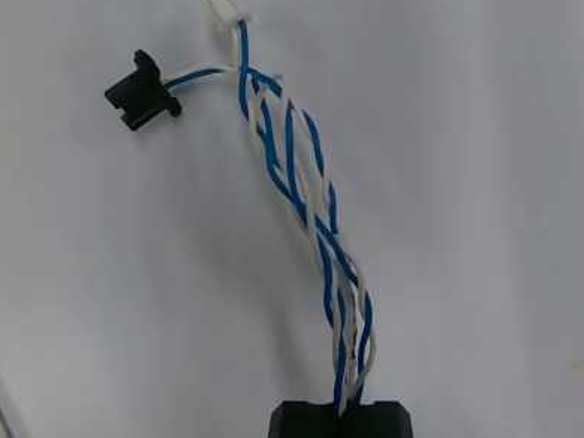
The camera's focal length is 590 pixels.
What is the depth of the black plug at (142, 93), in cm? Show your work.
True size ~ 1.0 cm
Edge pixels: (120, 110), (161, 80)
Size in the image = sqrt((161 - 120)**2 + (110 - 80)**2) = 51 px
Depth = focal length * true size / size in the image = 590 * 1.0 / 51 = 11.6 cm
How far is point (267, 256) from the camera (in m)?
0.123
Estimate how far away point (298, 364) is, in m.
0.130
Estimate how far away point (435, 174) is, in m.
0.121
